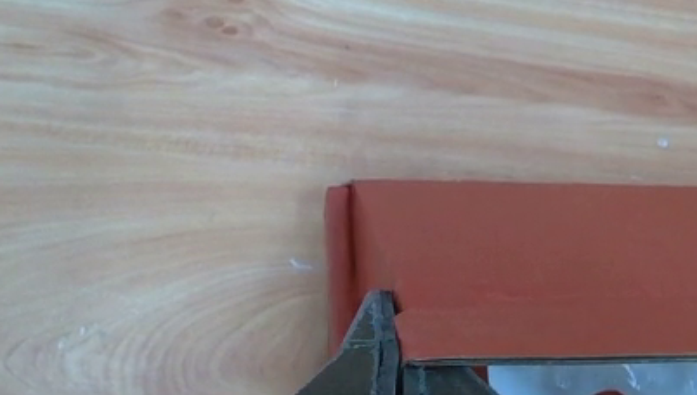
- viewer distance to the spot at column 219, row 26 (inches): 9
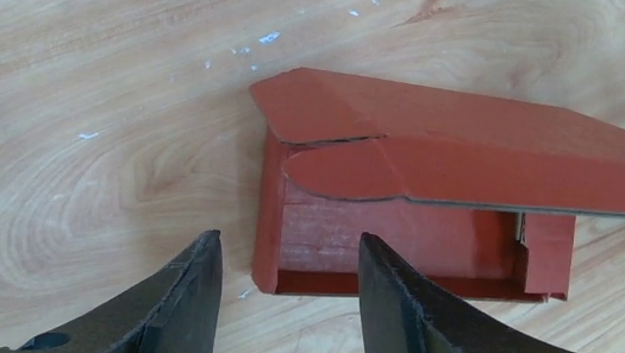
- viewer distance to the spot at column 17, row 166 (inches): 7
